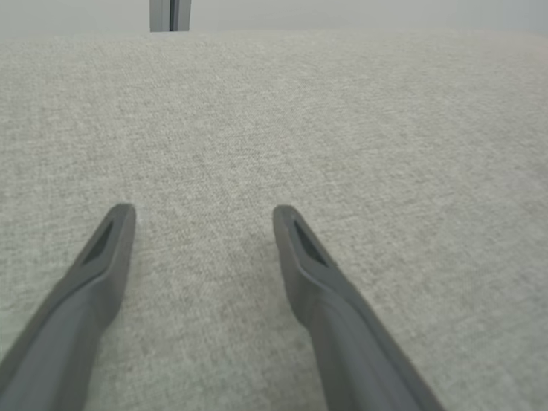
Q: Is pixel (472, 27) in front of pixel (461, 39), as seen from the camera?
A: No
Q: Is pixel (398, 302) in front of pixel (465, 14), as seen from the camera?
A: Yes
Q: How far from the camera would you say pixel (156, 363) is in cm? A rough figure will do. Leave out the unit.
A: 8
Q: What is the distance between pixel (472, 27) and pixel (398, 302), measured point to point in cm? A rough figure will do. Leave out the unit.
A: 87
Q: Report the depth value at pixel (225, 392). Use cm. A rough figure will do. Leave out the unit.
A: 8
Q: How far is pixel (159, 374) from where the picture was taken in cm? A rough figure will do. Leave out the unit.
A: 8
